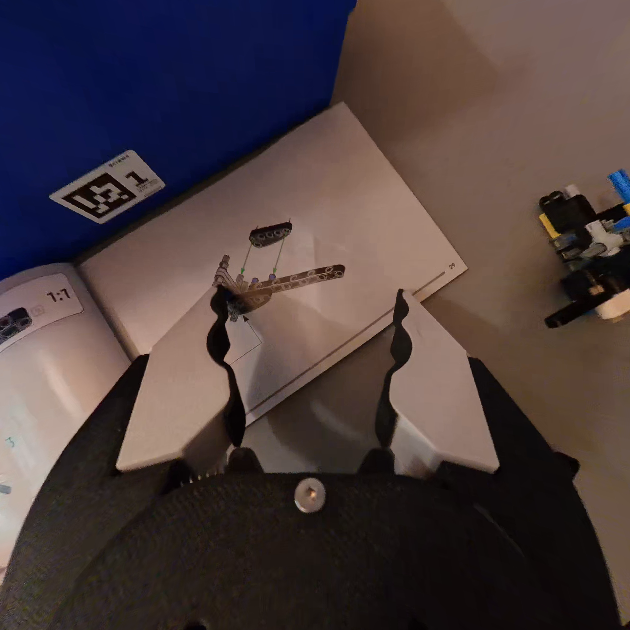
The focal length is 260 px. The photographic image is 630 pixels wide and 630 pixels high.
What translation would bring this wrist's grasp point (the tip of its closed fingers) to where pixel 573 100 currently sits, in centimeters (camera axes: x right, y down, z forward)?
(16.6, -12.4, 1.7)

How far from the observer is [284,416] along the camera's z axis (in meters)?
0.15

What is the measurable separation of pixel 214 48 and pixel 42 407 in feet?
0.57

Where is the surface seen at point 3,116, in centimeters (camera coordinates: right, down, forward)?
(-9.2, -5.9, 7.8)

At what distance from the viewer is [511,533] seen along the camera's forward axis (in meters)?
0.05

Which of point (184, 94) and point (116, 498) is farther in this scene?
point (184, 94)

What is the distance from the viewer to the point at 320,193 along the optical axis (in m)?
0.16

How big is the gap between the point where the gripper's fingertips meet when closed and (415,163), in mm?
102

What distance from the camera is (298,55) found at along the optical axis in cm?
12.0

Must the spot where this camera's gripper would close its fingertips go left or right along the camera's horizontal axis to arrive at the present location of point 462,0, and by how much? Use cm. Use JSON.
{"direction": "right", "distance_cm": 9.8}

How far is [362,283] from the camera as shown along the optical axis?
153 mm

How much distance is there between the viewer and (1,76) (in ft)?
0.23

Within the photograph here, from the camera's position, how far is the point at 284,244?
15.4 cm

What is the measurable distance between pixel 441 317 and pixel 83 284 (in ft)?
0.66

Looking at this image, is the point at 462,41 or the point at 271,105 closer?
the point at 271,105

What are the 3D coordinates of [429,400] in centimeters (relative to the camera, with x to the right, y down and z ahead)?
(3.2, 2.4, 7.3)

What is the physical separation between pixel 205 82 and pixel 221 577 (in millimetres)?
151

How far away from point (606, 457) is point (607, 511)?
0.03 m

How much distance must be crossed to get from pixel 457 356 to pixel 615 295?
0.09 meters

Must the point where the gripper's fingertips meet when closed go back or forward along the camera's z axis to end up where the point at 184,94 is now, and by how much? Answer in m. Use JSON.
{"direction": "back", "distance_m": 0.048}

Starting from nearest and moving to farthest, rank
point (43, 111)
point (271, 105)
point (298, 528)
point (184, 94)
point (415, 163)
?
1. point (298, 528)
2. point (43, 111)
3. point (184, 94)
4. point (271, 105)
5. point (415, 163)

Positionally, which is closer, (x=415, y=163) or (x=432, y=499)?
(x=432, y=499)

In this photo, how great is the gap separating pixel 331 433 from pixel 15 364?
0.16 m

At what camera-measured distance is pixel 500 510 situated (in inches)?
2.04

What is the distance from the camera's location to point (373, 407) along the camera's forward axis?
14.9 centimetres

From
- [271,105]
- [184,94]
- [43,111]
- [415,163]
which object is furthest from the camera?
[415,163]

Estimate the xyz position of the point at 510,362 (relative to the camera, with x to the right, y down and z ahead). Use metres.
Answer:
(0.113, 0.028, 0.153)
